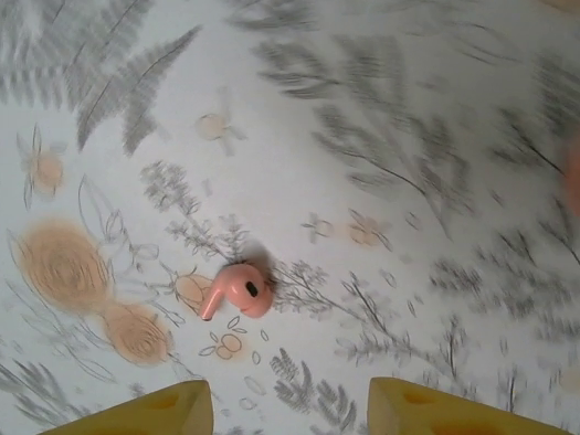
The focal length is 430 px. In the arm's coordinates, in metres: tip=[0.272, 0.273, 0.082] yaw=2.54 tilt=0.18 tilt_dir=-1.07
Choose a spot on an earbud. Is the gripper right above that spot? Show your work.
Earbud: pixel (241, 283)
Where the gripper would land: (317, 263)
Gap right in the image ≈ -0.025 m
Gap up in the image ≈ -0.003 m
Image right, in the arm's axes = (cos(yaw), sin(yaw)) = (cos(2.54), sin(2.54)) = (-0.824, 0.566)
Image up, in the arm's axes = (-sin(yaw), cos(yaw)) = (-0.566, -0.824)
Move = gap right × image right + gap up × image up = -0.025 × (-0.824, 0.566) + (-0.003) × (-0.566, -0.824) = (0.022, -0.012) m
Target = tip + move = (0.272, 0.273) + (0.022, -0.012) = (0.294, 0.261) m
Distance to move = √(0.022² + (-0.012)²) = 0.025 m
Lined up (within 0.02 m)? 0.025 ≥ 0.02, so no
